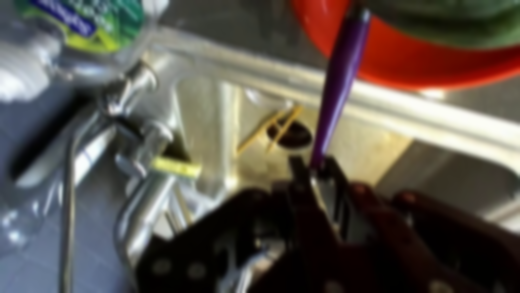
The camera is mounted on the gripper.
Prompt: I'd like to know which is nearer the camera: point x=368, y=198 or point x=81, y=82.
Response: point x=368, y=198

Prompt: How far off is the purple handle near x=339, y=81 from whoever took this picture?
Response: 13.4 centimetres

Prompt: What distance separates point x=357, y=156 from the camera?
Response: 53.9 centimetres

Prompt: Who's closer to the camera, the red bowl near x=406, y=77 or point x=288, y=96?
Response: the red bowl near x=406, y=77

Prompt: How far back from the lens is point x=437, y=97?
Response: 23.4 centimetres

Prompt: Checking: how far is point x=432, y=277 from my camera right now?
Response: 7.3 centimetres

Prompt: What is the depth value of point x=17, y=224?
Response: 32.7 centimetres

